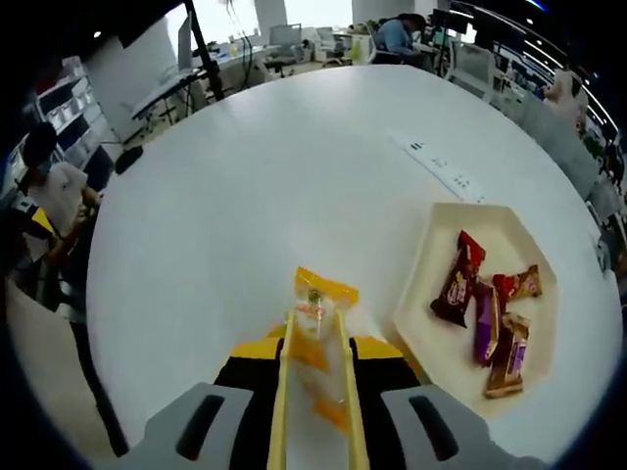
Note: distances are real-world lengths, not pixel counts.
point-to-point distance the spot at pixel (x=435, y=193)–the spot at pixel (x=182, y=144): 45 cm
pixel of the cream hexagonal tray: (x=430, y=244)
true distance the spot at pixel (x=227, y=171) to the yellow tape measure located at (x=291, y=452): Not visible
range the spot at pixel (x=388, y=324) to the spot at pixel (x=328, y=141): 24 cm
